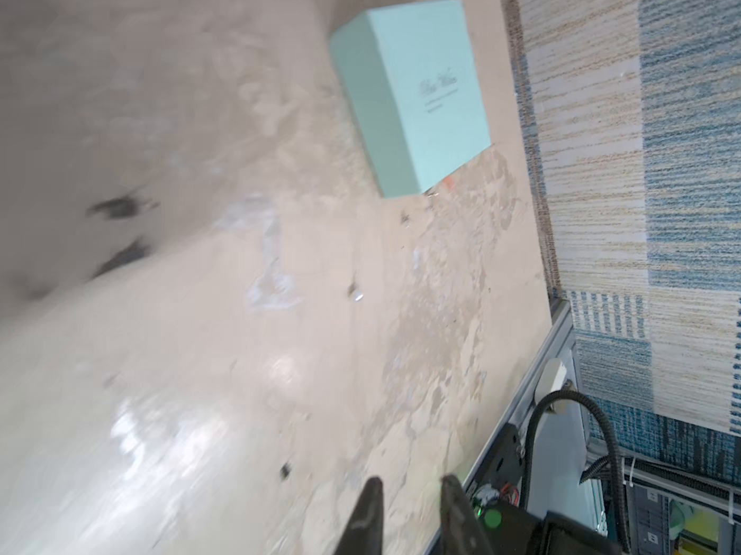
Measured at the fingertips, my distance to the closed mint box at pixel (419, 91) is 19.0 centimetres.
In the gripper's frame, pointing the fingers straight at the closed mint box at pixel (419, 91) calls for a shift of 0.3 centimetres right and 9.1 centimetres up.
